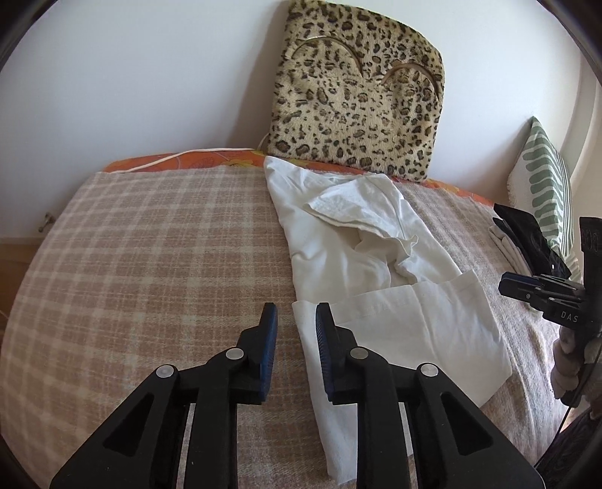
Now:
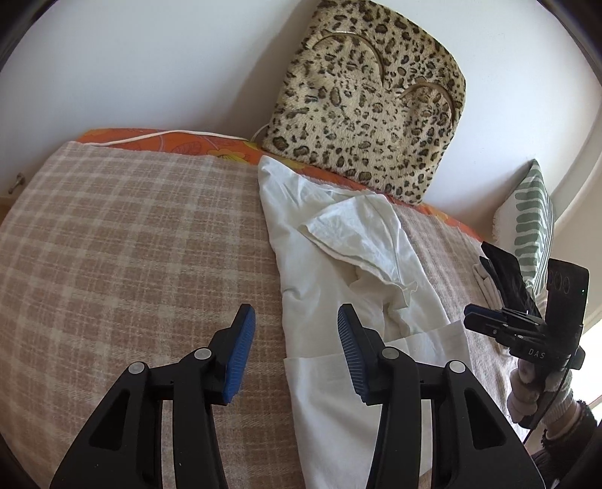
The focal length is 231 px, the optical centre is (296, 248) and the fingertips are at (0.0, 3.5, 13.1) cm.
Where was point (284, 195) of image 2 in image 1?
[288, 184]
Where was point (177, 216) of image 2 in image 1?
[199, 213]
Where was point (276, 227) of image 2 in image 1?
[283, 208]
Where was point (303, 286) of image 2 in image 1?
[309, 249]
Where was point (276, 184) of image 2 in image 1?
[280, 177]
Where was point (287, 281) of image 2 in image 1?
[294, 246]
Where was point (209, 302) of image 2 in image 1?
[229, 271]
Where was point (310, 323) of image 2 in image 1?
[318, 278]
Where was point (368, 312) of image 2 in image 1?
[373, 267]
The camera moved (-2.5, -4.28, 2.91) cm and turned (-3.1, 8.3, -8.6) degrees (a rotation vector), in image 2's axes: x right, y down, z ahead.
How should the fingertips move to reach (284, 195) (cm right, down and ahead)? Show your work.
Same point in image 1: (288, 184)
Lens distortion: small
Corrected for the turn = (288, 184) rotated by (3.1, -8.3, 8.6) degrees = (265, 166)
Disparity in y = 166 - 195 = -29 px
Pixels from centre = 166 - 248 = -82 px
Depth = (focal length * move down - pixels from centre * move ahead) / disparity = (231 * (-4.28) - (-82) * 2.91) / (-29) = (-988.68 - (-238.62)) / (-29) = -750.06 / (-29) = 25.9 cm
Right of the camera ≈ -1.5 cm
Down from the camera ≈ -6.1 cm
From the fingertips = (right, down, depth) - fingertips = (-1.5, -6.1, 25.9) - (0.0, 3.5, 13.1) = (-1.5, -9.6, 12.8) cm
Between the fingers? no
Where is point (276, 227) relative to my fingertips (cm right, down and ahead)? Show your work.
Same point in image 1: (283, 208)
Lens distortion: small
Corrected for the turn = (283, 208) rotated by (3.1, -8.3, 8.6) degrees = (256, 190)
Disparity in y = 190 - 227 = -37 px
Pixels from centre = 190 - 248 = -58 px
Depth = (focal length * move down - pixels from centre * move ahead) / disparity = (231 * (-4.28) - (-58) * 2.91) / (-37) = (-988.68 - (-168.78)) / (-37) = -819.9 / (-37) = 22.2 cm
Right of the camera = (x - centre x) * depth / focal length = (276 - 296) * 22.2 / 231 = -1.9 cm
Down from the camera = (y - centre y) * depth / focal length = (227 - 248) * 22.2 / 231 = -2.0 cm
From the fingertips = (right, down, depth) - fingertips = (-1.9, -2.0, 22.2) - (0.0, 3.5, 13.1) = (-1.9, -5.5, 9.1) cm
Between the fingers? no
